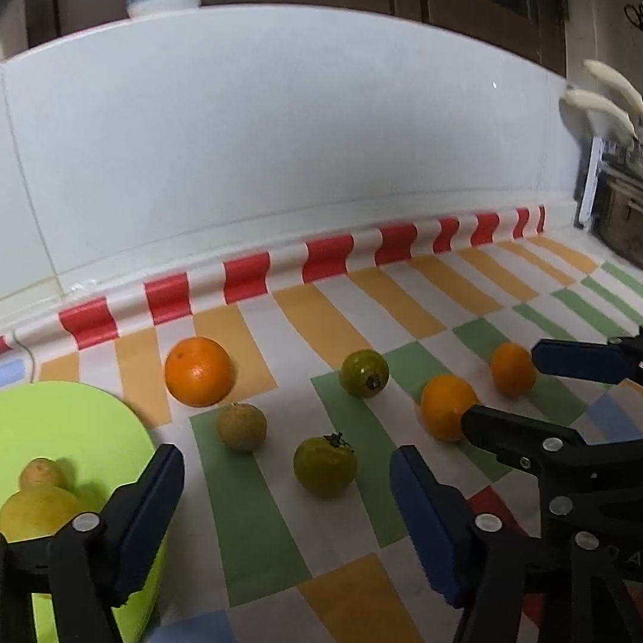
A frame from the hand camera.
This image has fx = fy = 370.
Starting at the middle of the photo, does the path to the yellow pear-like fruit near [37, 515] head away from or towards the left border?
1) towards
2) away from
1
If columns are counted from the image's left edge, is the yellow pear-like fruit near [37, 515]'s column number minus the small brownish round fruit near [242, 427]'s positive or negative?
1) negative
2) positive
1
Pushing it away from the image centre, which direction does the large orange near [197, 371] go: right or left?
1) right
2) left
2
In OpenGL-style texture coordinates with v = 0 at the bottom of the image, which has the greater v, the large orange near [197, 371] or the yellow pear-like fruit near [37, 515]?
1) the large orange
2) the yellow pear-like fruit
1
